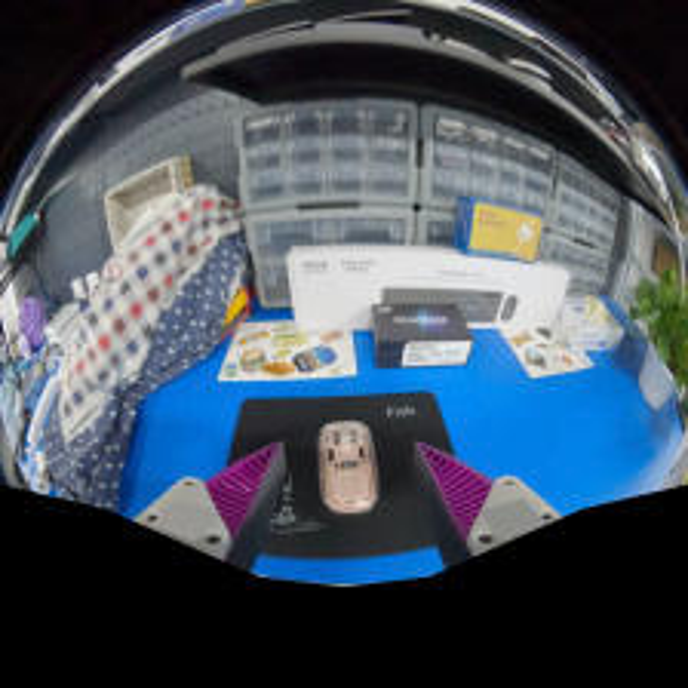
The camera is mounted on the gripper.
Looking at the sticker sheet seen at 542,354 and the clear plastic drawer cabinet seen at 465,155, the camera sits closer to the clear plastic drawer cabinet.
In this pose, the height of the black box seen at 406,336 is 5.7 cm.
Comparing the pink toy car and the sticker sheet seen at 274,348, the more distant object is the sticker sheet.
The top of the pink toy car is 2.3 cm above the table.
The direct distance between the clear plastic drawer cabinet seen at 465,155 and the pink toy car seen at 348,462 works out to 47.6 cm.
